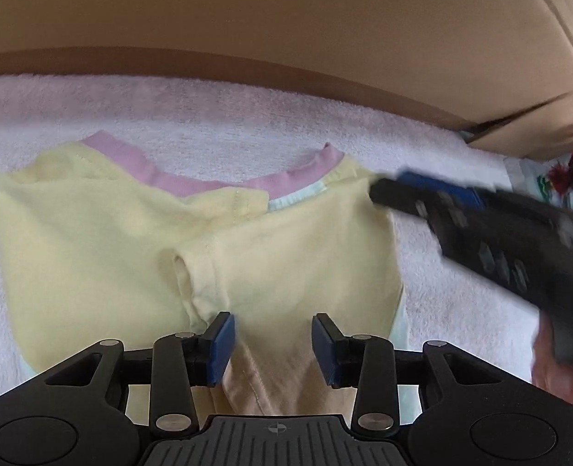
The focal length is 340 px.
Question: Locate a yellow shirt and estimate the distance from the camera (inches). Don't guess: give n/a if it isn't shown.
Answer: (113, 245), 5.3 inches

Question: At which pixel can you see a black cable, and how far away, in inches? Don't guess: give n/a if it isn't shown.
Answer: n/a

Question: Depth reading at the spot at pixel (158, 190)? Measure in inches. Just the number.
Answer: 5.7

